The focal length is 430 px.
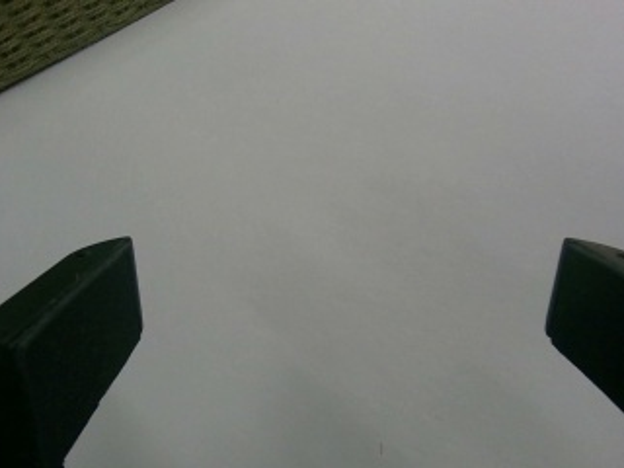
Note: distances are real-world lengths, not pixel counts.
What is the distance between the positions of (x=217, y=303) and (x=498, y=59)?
10.73 inches

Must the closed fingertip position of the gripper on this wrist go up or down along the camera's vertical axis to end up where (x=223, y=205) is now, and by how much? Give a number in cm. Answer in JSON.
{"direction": "up", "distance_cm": 2.4}

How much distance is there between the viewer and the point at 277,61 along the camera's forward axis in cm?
35.1

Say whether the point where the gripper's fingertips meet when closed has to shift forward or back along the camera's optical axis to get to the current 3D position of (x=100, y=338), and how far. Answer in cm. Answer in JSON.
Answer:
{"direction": "back", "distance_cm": 3.8}

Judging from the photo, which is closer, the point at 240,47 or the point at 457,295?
the point at 457,295

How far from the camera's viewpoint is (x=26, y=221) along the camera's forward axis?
279 mm

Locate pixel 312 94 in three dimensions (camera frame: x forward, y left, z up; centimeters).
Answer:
(32.2, -0.1, 10.6)

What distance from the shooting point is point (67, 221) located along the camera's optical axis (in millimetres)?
275

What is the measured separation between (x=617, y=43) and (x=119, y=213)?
14.75 inches

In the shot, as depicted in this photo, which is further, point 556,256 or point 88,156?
point 88,156

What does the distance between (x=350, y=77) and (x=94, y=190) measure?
8.10 inches

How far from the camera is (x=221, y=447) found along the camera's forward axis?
189 millimetres

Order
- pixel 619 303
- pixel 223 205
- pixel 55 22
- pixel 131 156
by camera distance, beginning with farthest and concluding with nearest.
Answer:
pixel 55 22 → pixel 131 156 → pixel 223 205 → pixel 619 303

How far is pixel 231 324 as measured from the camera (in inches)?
8.77

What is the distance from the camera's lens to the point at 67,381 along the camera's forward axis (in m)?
0.066

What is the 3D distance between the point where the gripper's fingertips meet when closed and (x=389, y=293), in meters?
0.119

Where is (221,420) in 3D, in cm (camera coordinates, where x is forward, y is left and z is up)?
(19.6, 4.2, -8.7)

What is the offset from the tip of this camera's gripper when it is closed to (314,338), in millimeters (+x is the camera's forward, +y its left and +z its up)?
(101, 5, -46)

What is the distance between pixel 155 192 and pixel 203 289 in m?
0.087

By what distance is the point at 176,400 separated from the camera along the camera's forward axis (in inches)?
7.99

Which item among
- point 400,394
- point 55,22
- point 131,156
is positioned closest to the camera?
point 400,394

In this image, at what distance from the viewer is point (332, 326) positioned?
0.217 metres

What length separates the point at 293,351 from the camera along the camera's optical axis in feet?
0.693

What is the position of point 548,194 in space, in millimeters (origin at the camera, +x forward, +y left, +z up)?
(247, -137, 23)

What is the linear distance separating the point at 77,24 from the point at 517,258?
0.410 m

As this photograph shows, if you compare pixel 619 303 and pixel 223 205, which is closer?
pixel 619 303

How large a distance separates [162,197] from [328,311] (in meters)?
0.138
